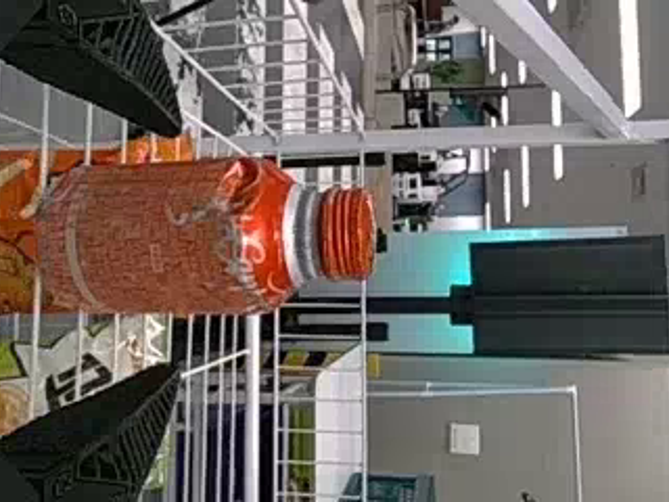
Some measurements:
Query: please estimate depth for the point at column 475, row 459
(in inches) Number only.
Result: 75
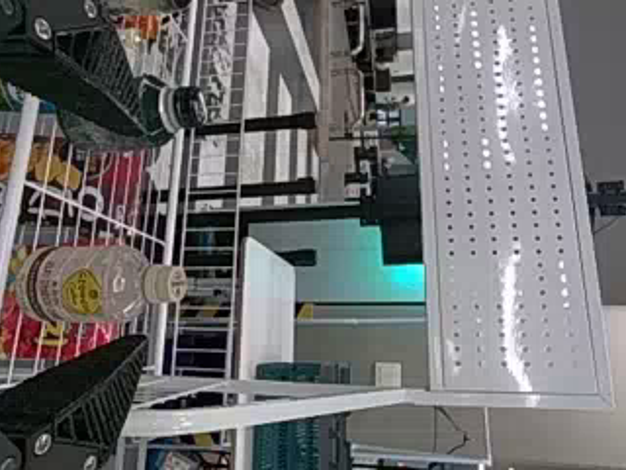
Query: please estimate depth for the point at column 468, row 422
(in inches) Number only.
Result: 75
